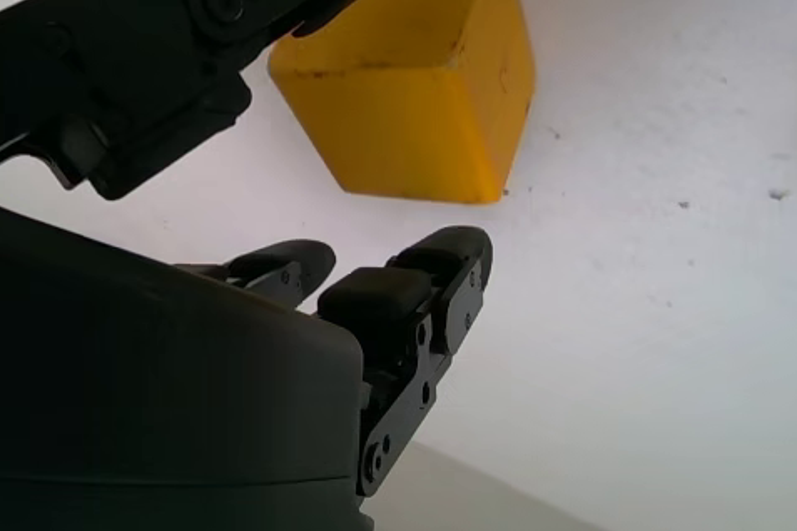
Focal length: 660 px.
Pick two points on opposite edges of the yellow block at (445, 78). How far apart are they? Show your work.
Actual size: about 6.4 cm
Edges: (328, 166), (523, 20)
Size in the image = sqrt((523 - 328)^2 + (166 - 20)^2) = 244 px
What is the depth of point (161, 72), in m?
0.085
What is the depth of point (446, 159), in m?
0.157
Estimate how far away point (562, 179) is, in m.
0.221
